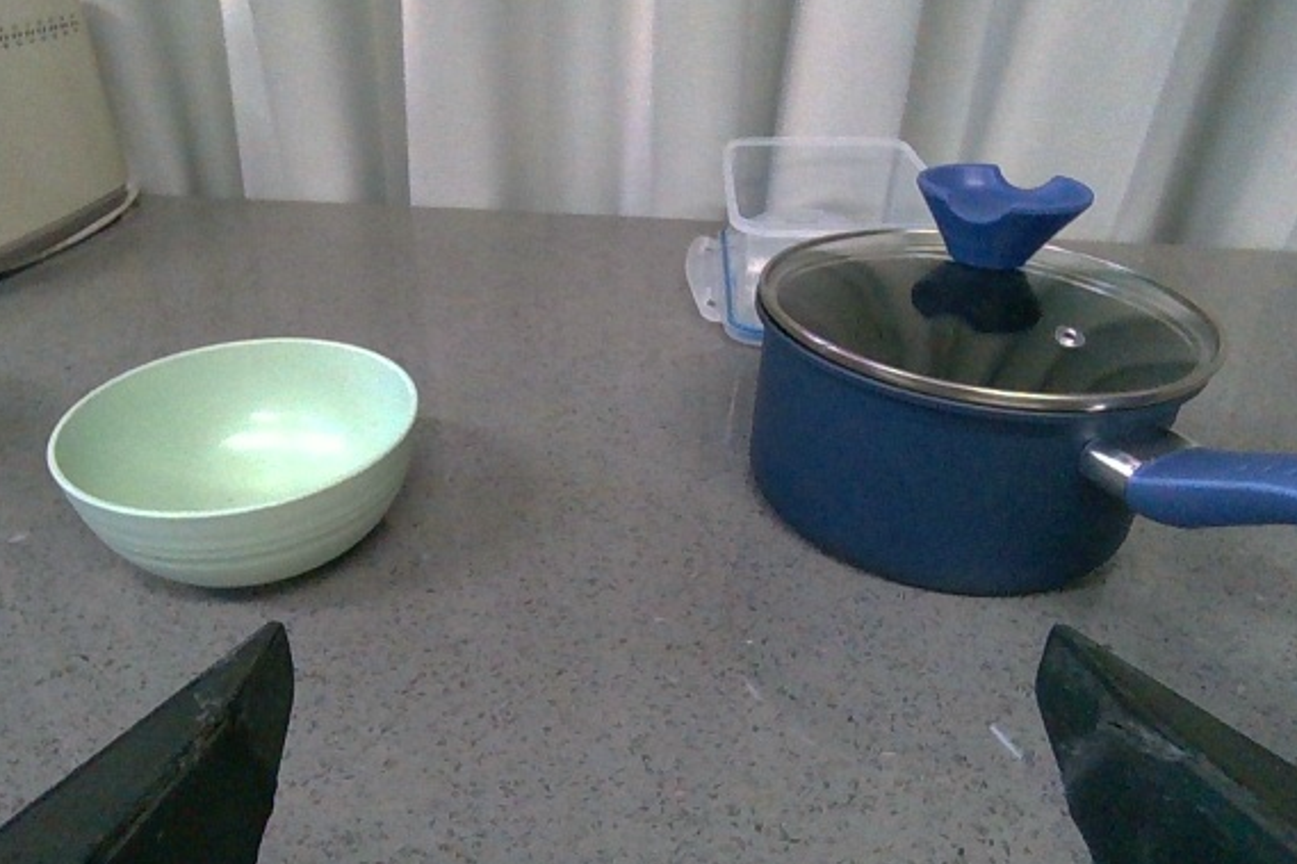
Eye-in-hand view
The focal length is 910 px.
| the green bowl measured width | 4.9 in |
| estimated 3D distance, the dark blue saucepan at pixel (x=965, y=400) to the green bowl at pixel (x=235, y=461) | 11.8 in |
